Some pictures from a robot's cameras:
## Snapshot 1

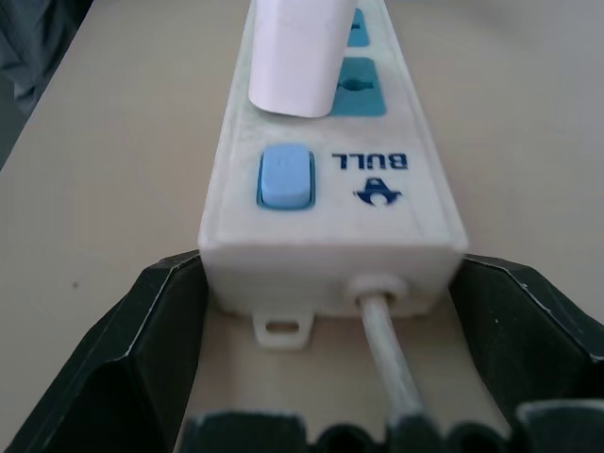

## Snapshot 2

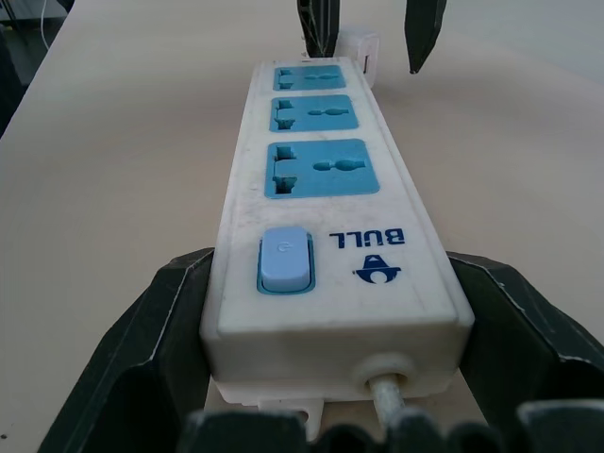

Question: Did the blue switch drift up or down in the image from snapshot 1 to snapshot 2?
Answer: down

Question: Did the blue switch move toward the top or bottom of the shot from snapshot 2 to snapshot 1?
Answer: top

